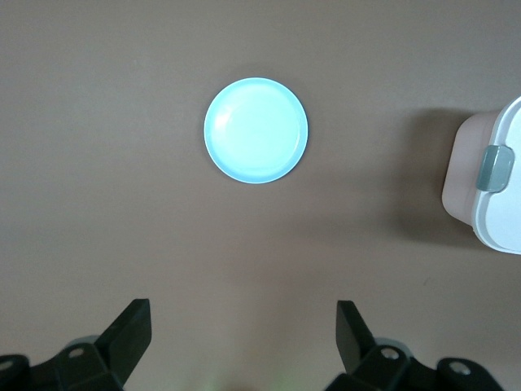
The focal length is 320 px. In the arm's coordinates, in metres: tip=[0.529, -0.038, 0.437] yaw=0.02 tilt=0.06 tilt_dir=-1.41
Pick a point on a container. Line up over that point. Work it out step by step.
Container: pixel (493, 187)
Going straight down, the gripper lands at: (255, 197)
Error right in the image ≈ 0.339 m
Error up in the image ≈ 0.031 m
Image right, in the arm's axes = (cos(yaw), sin(yaw)) = (cos(0.02), sin(0.02)) = (1.000, 0.020)
Image up, in the arm's axes = (-sin(yaw), cos(yaw)) = (-0.020, 1.000)
Move = error right × image right + error up × image up = 0.339 × (1.000, 0.020) + 0.031 × (-0.020, 1.000) = (0.338, 0.038) m
New position = tip + move = (0.529, -0.038) + (0.338, 0.038) = (0.867, 0.000) m
Length of the move = √(0.338² + 0.038²) = 0.340 m
Lined up before the move (within 0.02 m)? 0.340 ≥ 0.02, so no
